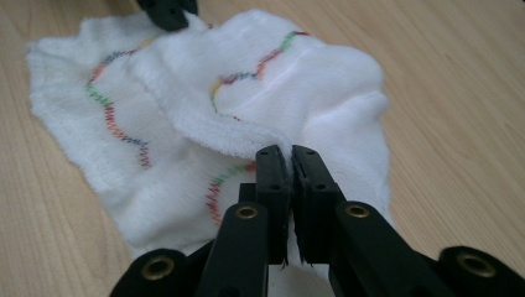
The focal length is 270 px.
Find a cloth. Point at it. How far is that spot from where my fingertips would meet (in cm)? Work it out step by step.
Where the fingertips would meet: at (283, 164), depth ≈ 11.2 cm
Cloth: at (161, 104), depth ≈ 13.2 cm
Forward = object depth - fingertip depth = 13.2 - 11.2 = 2.0 cm
Right of the fingertips ≈ -5.8 cm
Down from the fingertips ≈ -2.8 cm
Distance = √(forward² + right² + down²) = √(2.0² + (-5.8)² + (-2.8)²) = 6.7 cm
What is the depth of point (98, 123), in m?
0.127
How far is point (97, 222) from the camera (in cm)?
12.3
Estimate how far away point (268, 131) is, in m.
0.115
